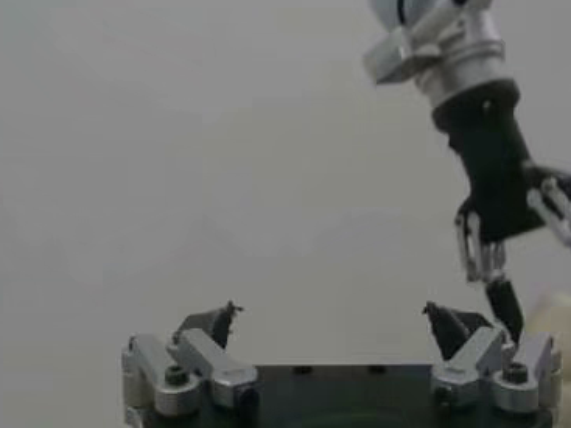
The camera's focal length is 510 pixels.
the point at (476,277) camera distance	37 cm
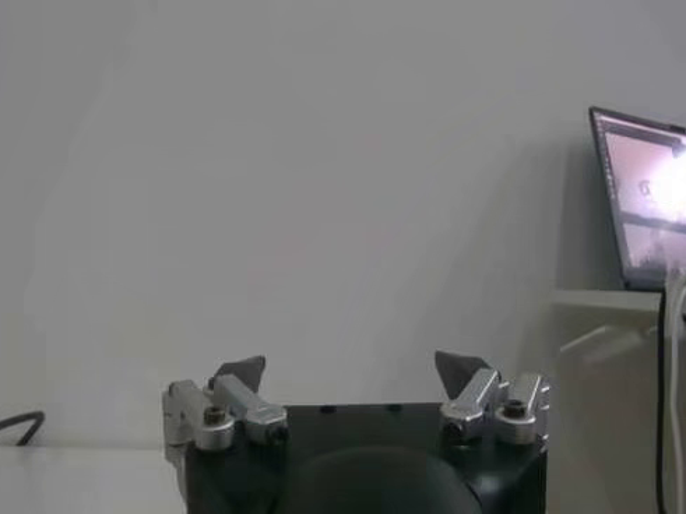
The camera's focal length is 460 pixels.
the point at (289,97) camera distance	56 cm
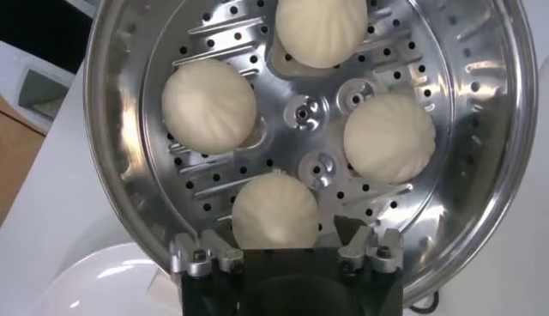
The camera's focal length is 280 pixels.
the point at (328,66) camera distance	24 cm
